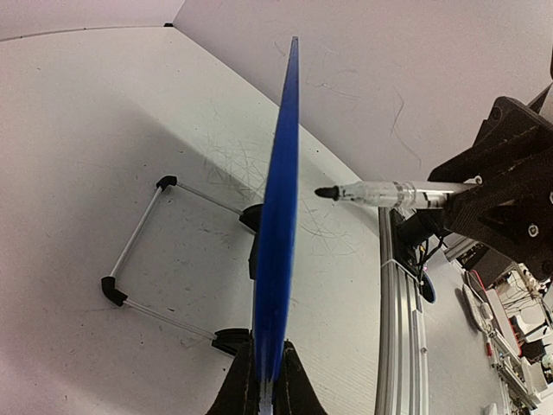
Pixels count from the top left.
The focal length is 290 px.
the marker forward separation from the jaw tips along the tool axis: 2.1 cm.
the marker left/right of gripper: Right.
